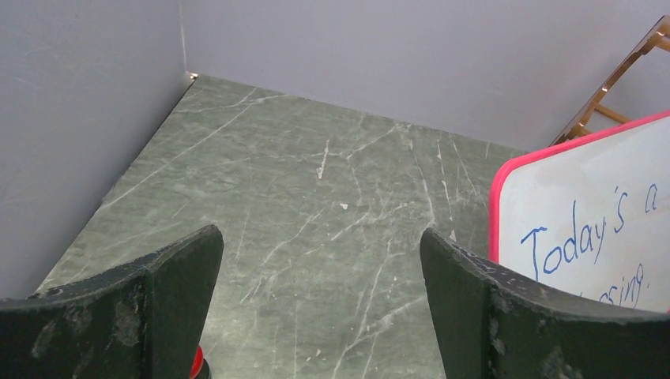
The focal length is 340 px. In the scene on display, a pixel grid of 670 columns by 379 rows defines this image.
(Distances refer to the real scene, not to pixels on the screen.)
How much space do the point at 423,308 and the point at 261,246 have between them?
226 millimetres

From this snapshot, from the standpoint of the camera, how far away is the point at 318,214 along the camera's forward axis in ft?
1.679

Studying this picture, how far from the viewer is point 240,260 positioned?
43.5 centimetres

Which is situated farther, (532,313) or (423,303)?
(423,303)

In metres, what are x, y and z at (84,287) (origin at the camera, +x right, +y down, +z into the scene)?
(-0.061, 0.023, 0.082)

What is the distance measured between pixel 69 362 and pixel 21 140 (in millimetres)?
383

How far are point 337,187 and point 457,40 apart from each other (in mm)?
348

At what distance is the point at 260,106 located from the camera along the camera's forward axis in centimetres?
66.0

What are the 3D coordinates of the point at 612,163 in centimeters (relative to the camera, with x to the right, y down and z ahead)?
(26.1, -2.7, 31.6)

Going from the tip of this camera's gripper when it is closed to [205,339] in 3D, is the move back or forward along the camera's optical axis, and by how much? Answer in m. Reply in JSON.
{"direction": "forward", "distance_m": 0.216}

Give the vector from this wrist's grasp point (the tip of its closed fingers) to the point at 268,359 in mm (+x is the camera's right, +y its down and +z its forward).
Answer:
(-65, 163, 215)

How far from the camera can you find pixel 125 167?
0.536m

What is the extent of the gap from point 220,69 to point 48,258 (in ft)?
1.494

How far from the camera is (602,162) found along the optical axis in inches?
12.04

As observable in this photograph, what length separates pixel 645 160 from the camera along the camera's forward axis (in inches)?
13.93

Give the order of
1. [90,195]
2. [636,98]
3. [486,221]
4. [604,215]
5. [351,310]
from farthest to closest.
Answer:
[636,98] → [486,221] → [90,195] → [351,310] → [604,215]

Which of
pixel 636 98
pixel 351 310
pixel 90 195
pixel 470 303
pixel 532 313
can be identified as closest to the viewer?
pixel 532 313

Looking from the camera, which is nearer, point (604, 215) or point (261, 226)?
point (604, 215)

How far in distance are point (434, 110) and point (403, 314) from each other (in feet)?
1.463

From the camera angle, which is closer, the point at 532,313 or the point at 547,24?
the point at 532,313

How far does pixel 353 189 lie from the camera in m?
0.561

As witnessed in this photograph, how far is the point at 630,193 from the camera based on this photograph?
348 millimetres

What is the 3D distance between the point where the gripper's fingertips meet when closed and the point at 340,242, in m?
0.341

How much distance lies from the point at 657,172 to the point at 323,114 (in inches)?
20.09

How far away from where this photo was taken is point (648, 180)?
1.201 ft

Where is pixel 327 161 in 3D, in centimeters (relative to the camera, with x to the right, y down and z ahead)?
(-1.2, -5.2, 59.4)

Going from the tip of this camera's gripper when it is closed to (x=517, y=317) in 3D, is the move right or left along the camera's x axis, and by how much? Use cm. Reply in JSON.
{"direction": "right", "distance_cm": 4.5}
